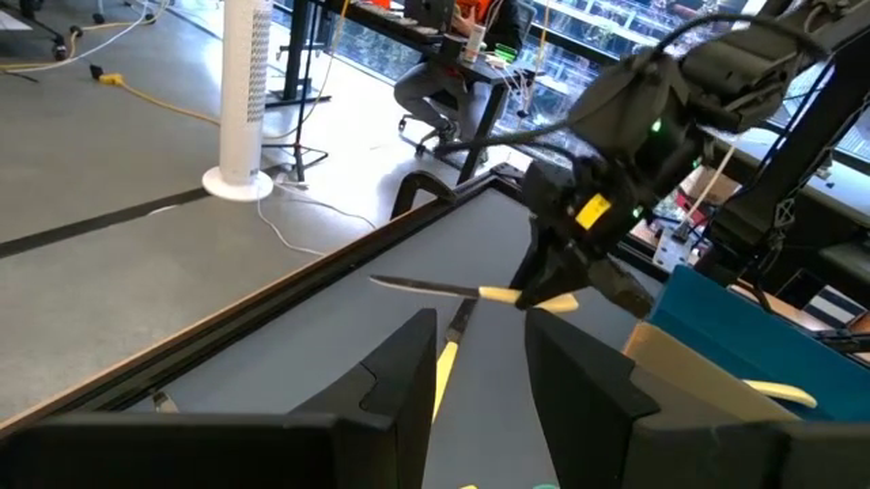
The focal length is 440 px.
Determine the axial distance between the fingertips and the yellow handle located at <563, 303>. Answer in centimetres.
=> 30.8 cm.
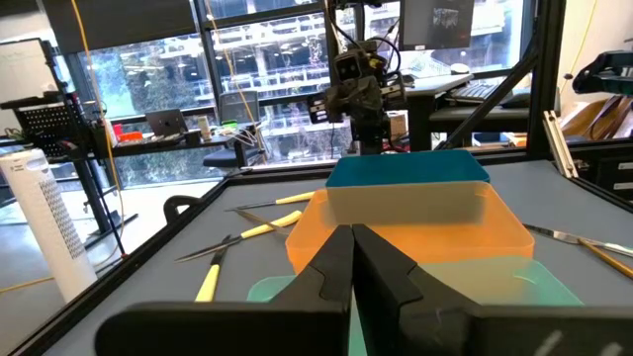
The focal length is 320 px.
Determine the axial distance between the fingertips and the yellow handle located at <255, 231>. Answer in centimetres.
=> 37.6 cm.
